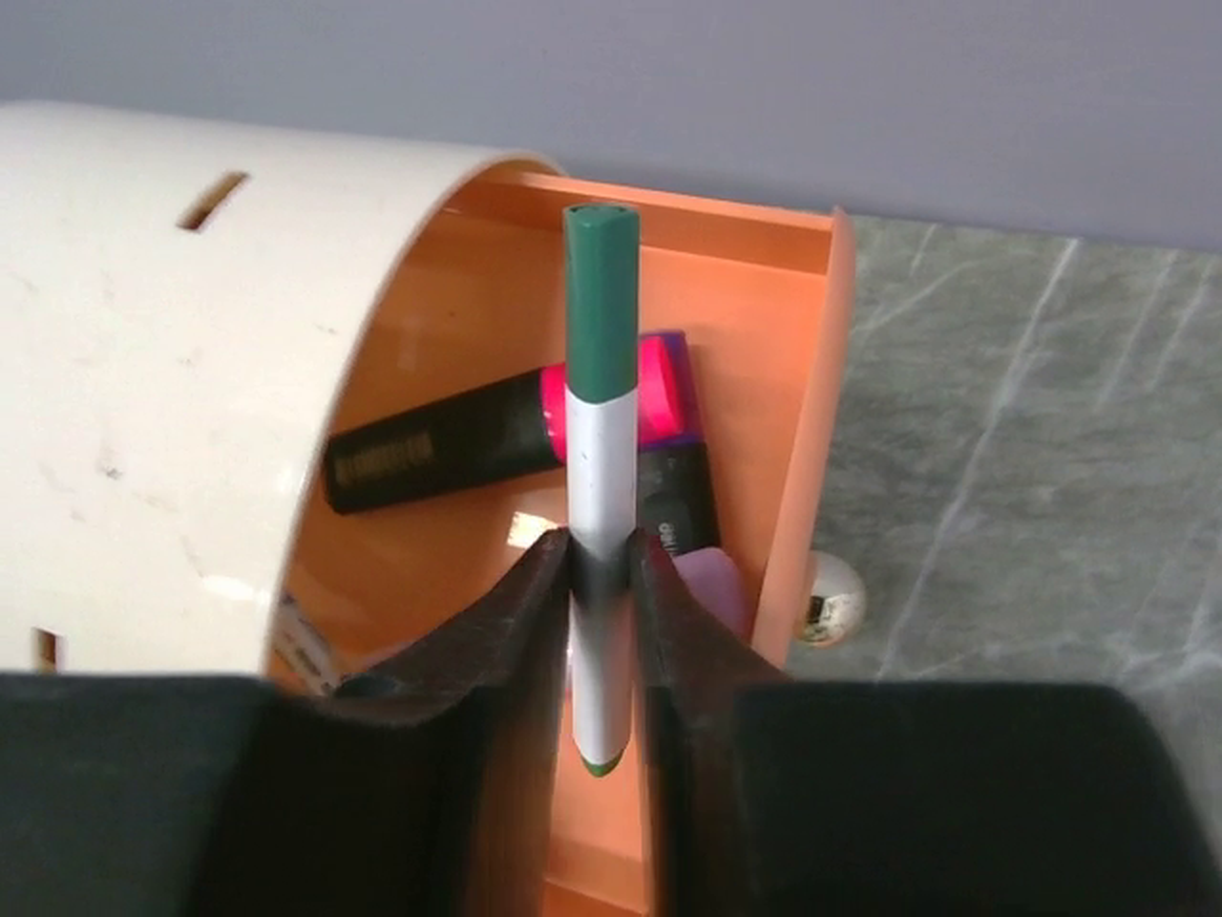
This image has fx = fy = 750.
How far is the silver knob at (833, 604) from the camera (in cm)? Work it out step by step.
Actual span ≈ 2.0 cm
Edge pixels: (824, 646), (843, 561)
Apparent span = √((843 − 824)² + (646 − 561)²) = 87 px
Depth = focal length × actual span ÷ apparent span = 750 × 2.0 ÷ 87 = 17.2 cm
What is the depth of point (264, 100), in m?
0.427
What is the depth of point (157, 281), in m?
0.169
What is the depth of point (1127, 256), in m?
0.372
